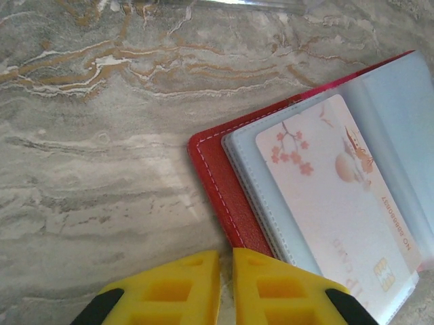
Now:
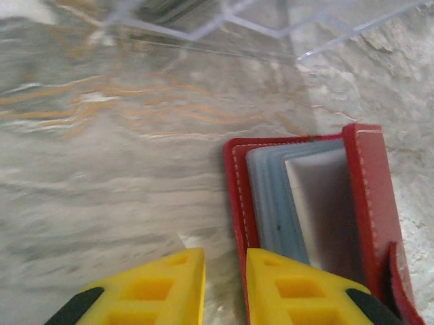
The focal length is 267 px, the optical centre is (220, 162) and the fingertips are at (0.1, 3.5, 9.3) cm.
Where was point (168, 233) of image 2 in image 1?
[189, 186]
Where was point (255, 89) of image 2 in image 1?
[265, 43]
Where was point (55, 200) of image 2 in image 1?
[82, 157]
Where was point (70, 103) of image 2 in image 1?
[85, 68]
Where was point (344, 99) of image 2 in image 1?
[361, 48]
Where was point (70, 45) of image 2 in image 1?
[80, 13]
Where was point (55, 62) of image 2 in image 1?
[68, 30]
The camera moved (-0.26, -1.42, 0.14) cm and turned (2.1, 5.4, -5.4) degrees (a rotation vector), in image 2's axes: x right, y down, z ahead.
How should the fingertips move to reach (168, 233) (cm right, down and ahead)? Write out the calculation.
Match in image 1: (189, 186)
Lens distortion: small
With the camera's turn undone = (189, 186) rotated by (-2.1, -5.4, 5.4) degrees = (160, 192)
Disparity in y = 192 − 233 = -41 px
Pixels from centre = 192 − 162 = 30 px
Depth = (focal length × move down − pixels from centre × move ahead) ÷ disparity = (267 × (-1.42) − 30 × 0.14) ÷ (-41) = (-379.14 − 4.2) ÷ (-41) = -383.34 ÷ (-41) = 9.3 cm
Right of the camera = (x − centre x) × depth ÷ focal length = (168 − 220) × 9.3 ÷ 267 = -1.8 cm
Down from the camera = (y − centre y) × depth ÷ focal length = (233 − 162) × 9.3 ÷ 267 = 2.5 cm
Offset = (right, down, depth) − fingertips = (-1.8, 2.5, 9.3) − (0.1, 3.5, 9.3) = (-1.9, -1.0, 0.0) cm
Would closing now pinch that exact spot? yes
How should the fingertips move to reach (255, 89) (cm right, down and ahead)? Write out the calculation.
Match in image 1: (265, 43)
Lens distortion: small
With the camera's turn undone = (265, 43) rotated by (-2.1, -5.4, 5.4) degrees = (249, 59)
Disparity in y = 59 − 89 = -30 px
Pixels from centre = 59 − 162 = -103 px
Depth = (focal length × move down − pixels from centre × move ahead) ÷ disparity = (267 × (-1.42) − (-103) × 0.14) ÷ (-30) = (-379.14 − (-14.42)) ÷ (-30) = -364.72 ÷ (-30) = 12.2 cm
Right of the camera = (x − centre x) × depth ÷ focal length = (255 − 220) × 12.2 ÷ 267 = 1.6 cm
Down from the camera = (y − centre y) × depth ÷ focal length = (89 − 162) × 12.2 ÷ 267 = -3.3 cm
Offset = (right, down, depth) − fingertips = (1.6, -3.3, 12.2) − (0.1, 3.5, 9.3) = (1.5, -6.8, 2.9) cm
Would closing now pinch that exact spot? no
